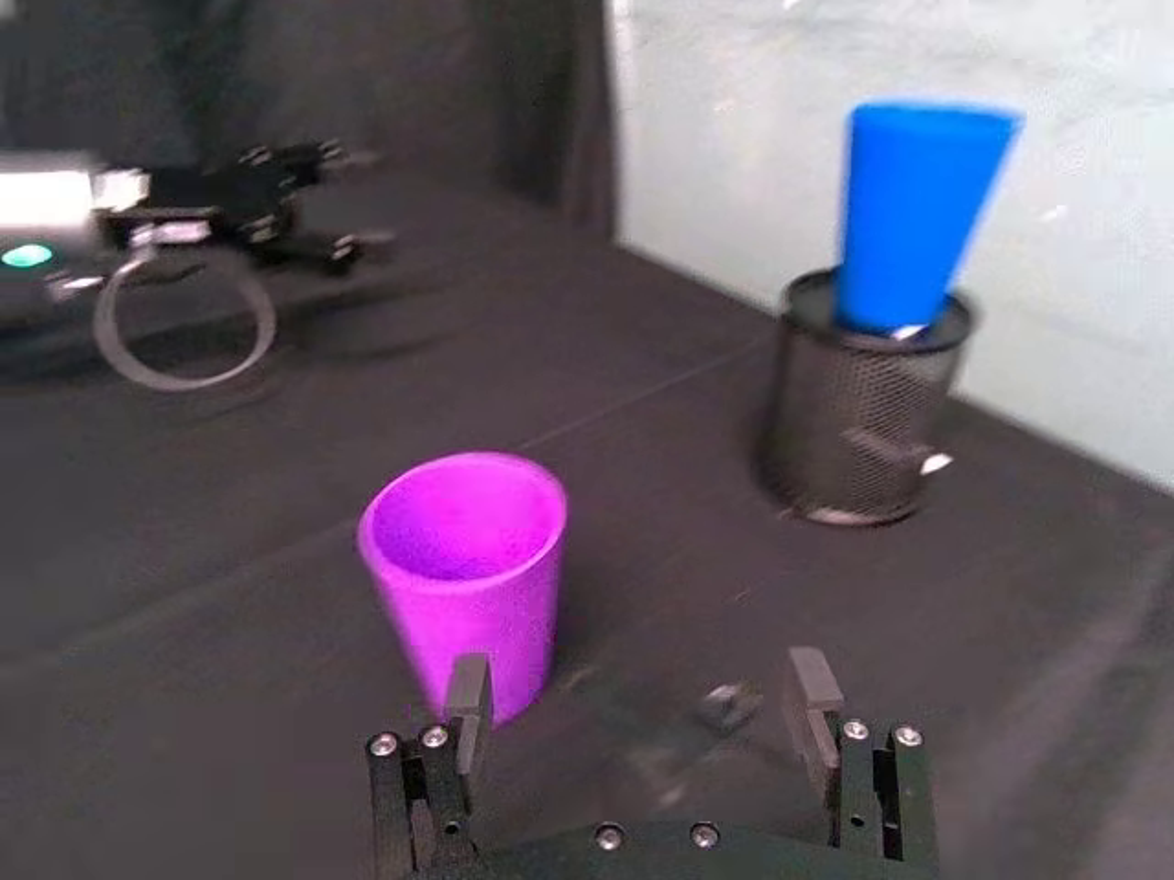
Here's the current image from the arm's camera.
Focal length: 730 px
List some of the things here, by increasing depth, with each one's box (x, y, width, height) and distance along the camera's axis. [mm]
1. blue cup: [836, 103, 186, 233], 264 mm
2. purple cup: [358, 453, 209, 271], 268 mm
3. black mesh pen holder: [761, 271, 213, 255], 321 mm

